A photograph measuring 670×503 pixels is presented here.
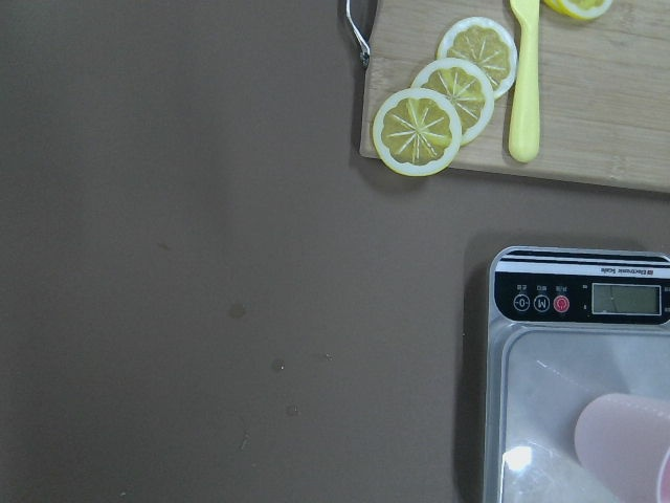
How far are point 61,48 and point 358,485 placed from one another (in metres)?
0.353

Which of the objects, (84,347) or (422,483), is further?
(422,483)

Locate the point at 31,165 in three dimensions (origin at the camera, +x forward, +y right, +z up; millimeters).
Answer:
(312, -195, 57)

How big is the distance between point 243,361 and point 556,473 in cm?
21.7

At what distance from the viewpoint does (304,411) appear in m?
0.332

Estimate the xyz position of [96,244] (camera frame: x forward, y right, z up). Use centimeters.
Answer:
(31.6, -15.5, 0.6)

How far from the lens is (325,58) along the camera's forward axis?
1.114ft

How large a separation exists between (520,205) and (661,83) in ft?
0.451

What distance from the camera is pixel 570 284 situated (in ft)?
1.106

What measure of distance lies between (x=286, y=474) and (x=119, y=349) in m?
0.138

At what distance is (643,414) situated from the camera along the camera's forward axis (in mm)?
270

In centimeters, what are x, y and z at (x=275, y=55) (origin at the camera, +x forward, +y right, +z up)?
(33.5, -4.1, 13.7)

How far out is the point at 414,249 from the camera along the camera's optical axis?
34.5 centimetres

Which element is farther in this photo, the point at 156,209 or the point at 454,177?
the point at 454,177

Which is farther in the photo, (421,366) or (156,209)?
(421,366)

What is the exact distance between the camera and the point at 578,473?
1.034ft

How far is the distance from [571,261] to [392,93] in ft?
0.554

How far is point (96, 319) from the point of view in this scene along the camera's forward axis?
1.035ft

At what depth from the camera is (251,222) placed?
1.084ft

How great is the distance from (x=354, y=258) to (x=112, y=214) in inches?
6.41

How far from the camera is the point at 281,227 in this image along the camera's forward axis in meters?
0.333
